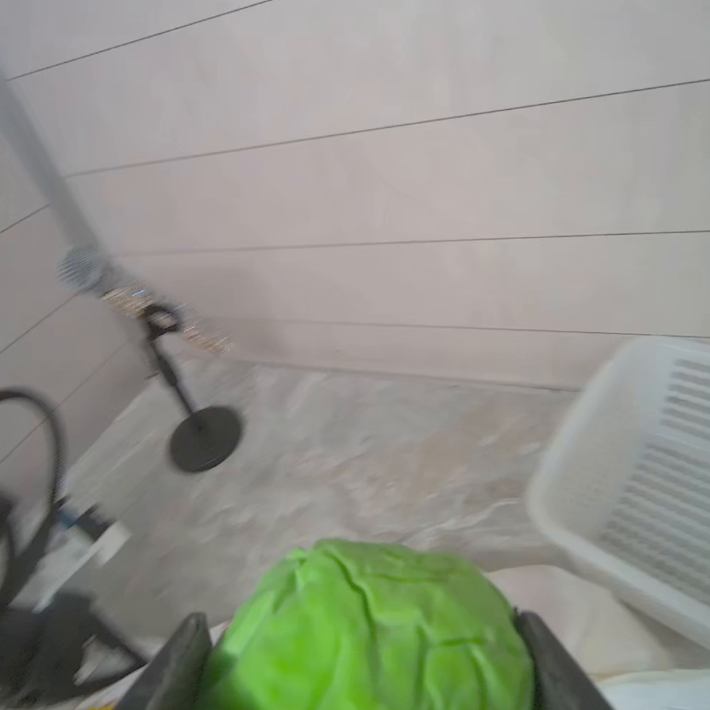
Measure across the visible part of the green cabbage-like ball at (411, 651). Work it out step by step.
Physical span: about 5.3 cm
Edge pixels: (214, 651), (529, 651)
Apparent span = 529 - 214 = 315 px
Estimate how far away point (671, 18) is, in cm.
39.4
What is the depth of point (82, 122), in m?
0.689
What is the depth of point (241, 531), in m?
0.579
